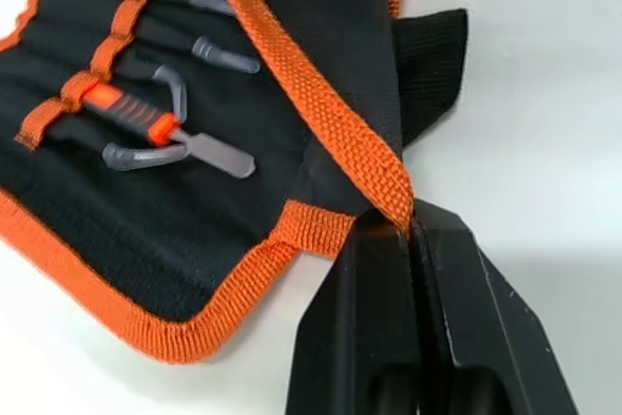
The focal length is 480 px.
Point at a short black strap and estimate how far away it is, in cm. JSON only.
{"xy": [435, 73], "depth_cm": 12.2}
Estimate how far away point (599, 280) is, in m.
0.10
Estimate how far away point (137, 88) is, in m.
0.15
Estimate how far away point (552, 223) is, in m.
0.10
